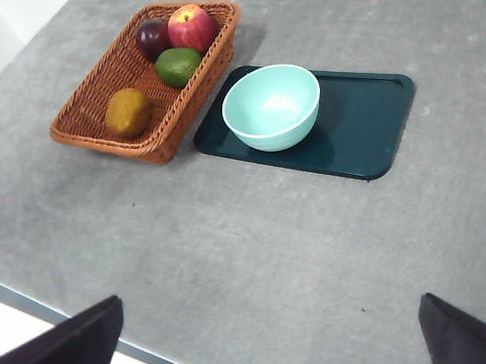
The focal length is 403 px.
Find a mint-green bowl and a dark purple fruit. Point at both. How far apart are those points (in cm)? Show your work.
Mint-green bowl: pixel (272, 105), depth: about 53.1 cm
Dark purple fruit: pixel (153, 37), depth: about 60.7 cm
Gap across the image: about 21.5 cm
Depth gap = 60.7 - 53.1 = 7.6 cm
Distance = sqrt(gap across the image^2 + depth gap^2) = sqrt(21.5^2 + 7.6^2) = 22.8 cm
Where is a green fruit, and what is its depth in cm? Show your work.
Pixel: (177, 64)
Edges: (164, 82), (187, 47)
Apparent size = sqrt((187 - 164)^2 + (82 - 47)^2) = 42 px
Real size: about 6.0 cm
Distance from the camera = focal length * real size / apparent size = 403 * 6.0 / 42 = 57.6 cm
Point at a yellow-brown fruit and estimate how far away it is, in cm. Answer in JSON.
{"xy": [127, 112], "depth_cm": 55.0}
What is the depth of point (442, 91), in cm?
49.6
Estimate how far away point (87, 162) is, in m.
0.597
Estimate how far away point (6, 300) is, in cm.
50.5
